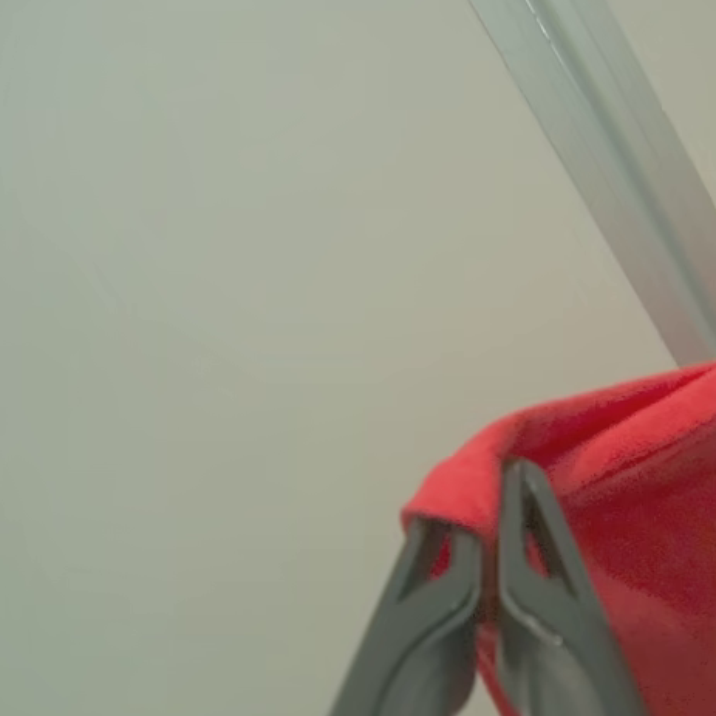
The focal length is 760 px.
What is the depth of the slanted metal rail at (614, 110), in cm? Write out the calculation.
Actual size ≈ 5.8 cm
Endpoints: (552, 146), (653, 88)
Apparent size = √((653 − 552)² + (146 − 88)²) = 116 px
Depth = focal length × actual size / apparent size = 760 × 5.8 / 116 = 38.0 cm
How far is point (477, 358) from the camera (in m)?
0.38
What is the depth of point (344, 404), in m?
0.37
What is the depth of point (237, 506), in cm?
35.9
